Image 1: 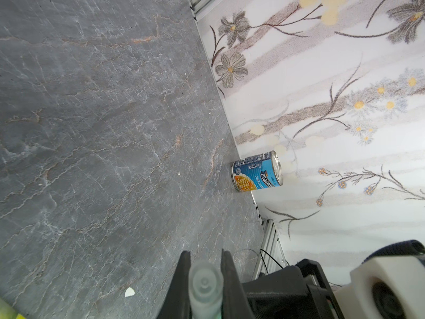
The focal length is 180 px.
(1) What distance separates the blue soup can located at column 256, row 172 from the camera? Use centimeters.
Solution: 43.7
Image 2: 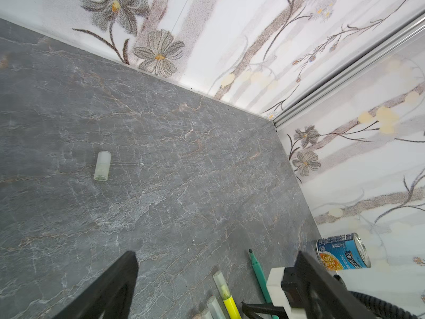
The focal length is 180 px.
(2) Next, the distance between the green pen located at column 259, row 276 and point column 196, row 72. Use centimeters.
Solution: 45.7
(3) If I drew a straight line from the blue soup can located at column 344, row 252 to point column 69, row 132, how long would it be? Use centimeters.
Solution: 66.6
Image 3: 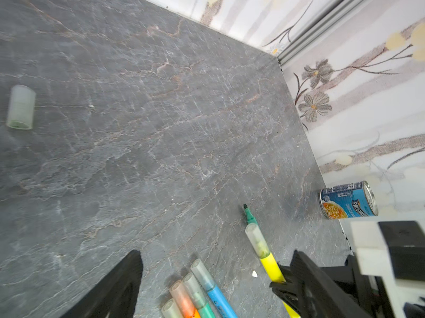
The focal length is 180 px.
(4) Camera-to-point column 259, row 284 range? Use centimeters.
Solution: 28.8
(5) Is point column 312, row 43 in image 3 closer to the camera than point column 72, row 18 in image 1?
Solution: No
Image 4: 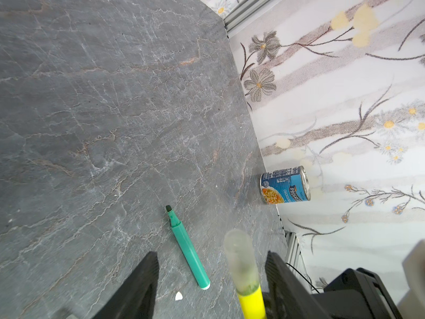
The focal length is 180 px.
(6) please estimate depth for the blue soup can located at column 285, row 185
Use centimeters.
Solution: 44.5
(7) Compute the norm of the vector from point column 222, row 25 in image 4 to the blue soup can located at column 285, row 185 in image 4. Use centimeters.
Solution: 45.6
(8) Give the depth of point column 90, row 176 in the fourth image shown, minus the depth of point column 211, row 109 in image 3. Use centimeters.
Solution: -16.6
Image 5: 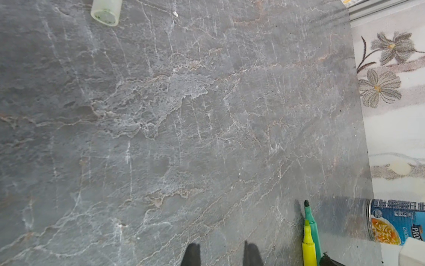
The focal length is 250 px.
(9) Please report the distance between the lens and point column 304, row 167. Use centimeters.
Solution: 34.3
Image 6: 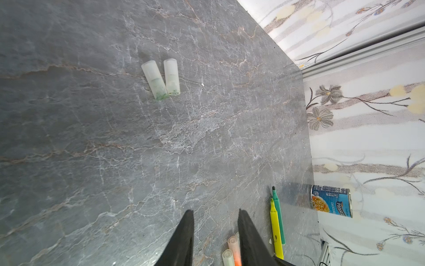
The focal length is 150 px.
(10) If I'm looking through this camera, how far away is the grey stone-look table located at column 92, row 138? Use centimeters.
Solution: 12.1
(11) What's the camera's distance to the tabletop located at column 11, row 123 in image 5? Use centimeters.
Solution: 12.1
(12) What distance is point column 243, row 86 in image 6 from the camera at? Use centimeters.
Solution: 29.6
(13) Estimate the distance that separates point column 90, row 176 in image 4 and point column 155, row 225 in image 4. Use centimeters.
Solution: 8.7
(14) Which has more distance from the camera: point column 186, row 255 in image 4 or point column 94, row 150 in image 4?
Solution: point column 186, row 255 in image 4
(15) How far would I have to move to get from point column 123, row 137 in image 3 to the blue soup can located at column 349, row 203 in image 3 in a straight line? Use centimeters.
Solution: 52.8
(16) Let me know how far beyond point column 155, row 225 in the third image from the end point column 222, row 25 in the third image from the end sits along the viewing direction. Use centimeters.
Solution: 30.0
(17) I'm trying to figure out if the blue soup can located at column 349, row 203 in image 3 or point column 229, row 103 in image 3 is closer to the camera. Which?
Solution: point column 229, row 103 in image 3
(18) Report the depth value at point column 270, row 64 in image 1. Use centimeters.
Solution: 53.0
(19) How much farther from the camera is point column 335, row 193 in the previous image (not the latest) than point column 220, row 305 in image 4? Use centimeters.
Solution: 14.4
